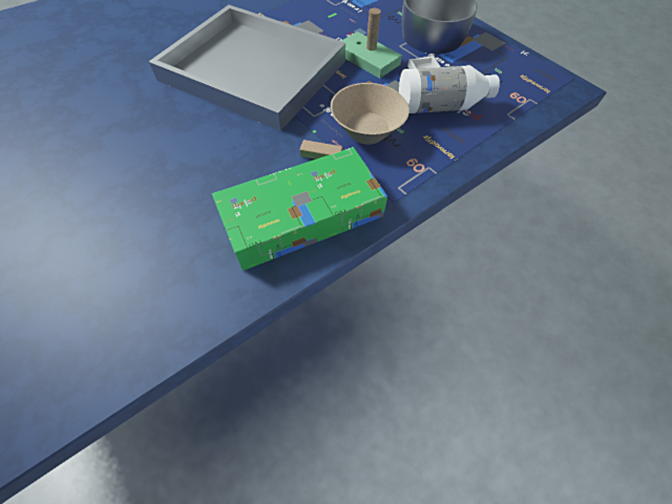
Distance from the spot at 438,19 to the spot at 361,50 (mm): 190
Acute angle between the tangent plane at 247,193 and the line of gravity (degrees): 90
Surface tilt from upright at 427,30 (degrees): 3
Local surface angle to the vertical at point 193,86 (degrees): 0
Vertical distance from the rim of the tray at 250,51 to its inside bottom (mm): 23
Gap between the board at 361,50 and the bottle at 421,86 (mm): 53
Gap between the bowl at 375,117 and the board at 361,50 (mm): 78
